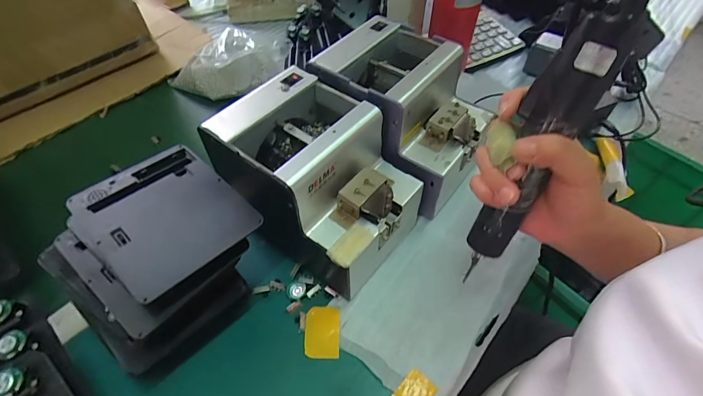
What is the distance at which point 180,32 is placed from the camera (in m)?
0.700

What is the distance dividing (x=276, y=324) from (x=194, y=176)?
16.7cm

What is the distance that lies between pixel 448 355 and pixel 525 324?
0.216 m

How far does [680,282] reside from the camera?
0.222 metres

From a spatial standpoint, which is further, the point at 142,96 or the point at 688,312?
the point at 142,96

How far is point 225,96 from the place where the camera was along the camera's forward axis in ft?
2.005

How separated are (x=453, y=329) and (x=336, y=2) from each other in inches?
18.75

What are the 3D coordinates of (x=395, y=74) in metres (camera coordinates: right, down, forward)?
(0.048, -0.135, 0.412)

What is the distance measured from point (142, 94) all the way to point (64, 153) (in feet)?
0.477

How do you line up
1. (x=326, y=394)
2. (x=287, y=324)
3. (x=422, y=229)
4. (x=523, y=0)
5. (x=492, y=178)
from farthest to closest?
1. (x=523, y=0)
2. (x=422, y=229)
3. (x=287, y=324)
4. (x=326, y=394)
5. (x=492, y=178)

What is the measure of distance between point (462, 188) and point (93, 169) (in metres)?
0.505

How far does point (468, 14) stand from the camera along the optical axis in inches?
19.83

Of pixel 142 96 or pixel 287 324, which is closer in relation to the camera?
pixel 287 324

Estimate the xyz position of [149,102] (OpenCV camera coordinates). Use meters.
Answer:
(-0.322, -0.153, 0.602)

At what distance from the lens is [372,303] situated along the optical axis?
1.255 feet

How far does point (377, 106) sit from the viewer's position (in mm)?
363

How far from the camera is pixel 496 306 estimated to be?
0.388 m

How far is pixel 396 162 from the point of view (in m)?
0.399

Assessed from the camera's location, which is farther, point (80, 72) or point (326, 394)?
point (80, 72)

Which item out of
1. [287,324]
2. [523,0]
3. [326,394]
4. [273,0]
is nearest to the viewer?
[326,394]

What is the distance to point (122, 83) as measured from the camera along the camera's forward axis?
649 mm

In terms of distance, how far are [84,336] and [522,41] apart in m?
0.733

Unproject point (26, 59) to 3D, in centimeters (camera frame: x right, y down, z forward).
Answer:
(-47.2, -20.2, 54.9)
